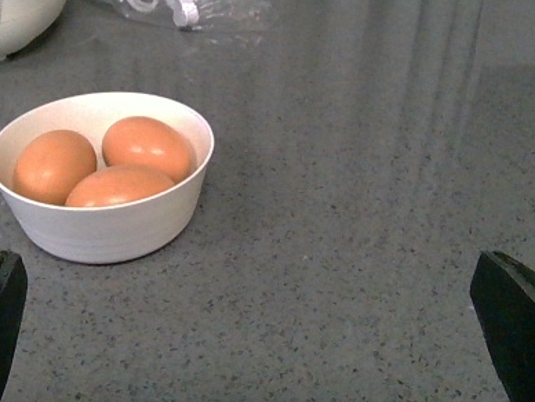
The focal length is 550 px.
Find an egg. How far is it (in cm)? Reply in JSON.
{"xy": [135, 140], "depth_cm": 30.7}
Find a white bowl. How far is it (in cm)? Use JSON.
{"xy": [124, 232], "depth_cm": 25.6}
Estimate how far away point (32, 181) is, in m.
0.282
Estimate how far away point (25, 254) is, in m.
0.284
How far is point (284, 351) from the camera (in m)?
0.231
